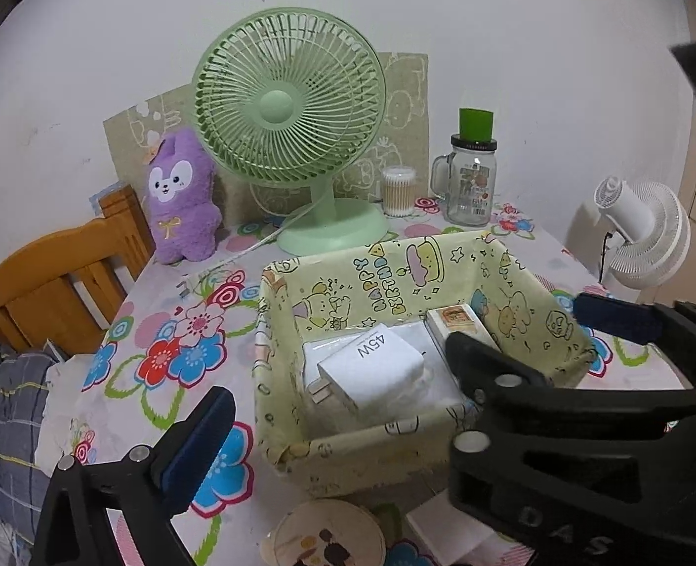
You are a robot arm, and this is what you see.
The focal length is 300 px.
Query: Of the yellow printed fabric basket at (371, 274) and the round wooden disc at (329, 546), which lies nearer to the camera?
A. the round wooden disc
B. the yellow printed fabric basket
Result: A
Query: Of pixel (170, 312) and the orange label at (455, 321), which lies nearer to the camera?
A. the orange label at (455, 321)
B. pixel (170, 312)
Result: A
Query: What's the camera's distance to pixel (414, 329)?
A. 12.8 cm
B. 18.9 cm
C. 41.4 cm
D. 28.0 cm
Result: D
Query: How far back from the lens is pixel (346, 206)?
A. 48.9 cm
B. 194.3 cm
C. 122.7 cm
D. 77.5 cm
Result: A
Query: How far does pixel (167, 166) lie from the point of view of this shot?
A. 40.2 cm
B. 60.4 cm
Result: A
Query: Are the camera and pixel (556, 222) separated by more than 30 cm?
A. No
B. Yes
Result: B
